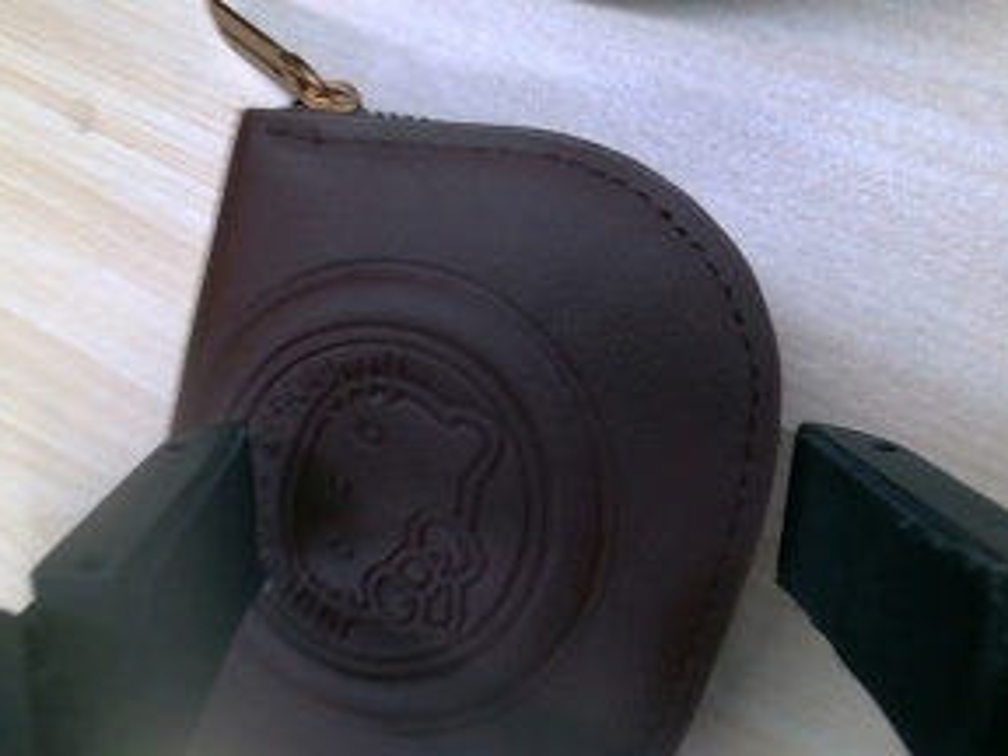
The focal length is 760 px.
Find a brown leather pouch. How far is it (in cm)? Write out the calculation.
Pixel: (481, 491)
Edges: (253, 467), (761, 519)
Apparent size = √((761 - 253)² + (519 - 467)²) = 511 px
Real size ≈ 6.8 cm
Depth = focal length · real size / apparent size = 760 · 6.8 / 511 = 10.1 cm
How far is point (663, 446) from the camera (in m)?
0.093
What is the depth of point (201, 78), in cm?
13.3
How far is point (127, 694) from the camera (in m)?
0.067
